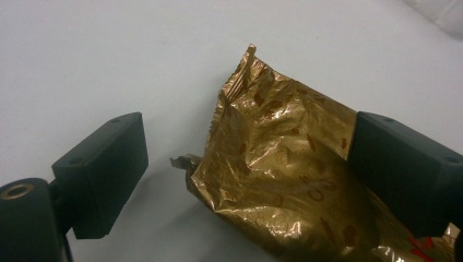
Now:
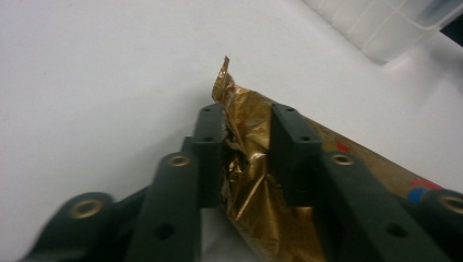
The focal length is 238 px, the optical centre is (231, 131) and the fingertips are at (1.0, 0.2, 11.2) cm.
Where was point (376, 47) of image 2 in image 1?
[455, 18]
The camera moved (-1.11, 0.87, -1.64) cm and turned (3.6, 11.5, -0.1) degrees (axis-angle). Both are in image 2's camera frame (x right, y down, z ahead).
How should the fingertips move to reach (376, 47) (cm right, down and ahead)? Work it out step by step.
Same point in image 1: (455, 18)
Lens distortion: small
With the camera's turn undone = (455, 18) rotated by (-3.6, -11.5, 0.1) degrees = (375, 51)
Disparity in y = 51 - 47 = 4 px, too small to triangulate
Depth ≈ 27.0 cm
Right of the camera ≈ 16.6 cm
Down from the camera ≈ -9.6 cm
From the fingertips = (right, down, depth) - fingertips = (16.6, -9.6, 27.0) - (1.0, 0.2, 11.2) = (15.6, -9.8, 15.8) cm
Between the fingers? no
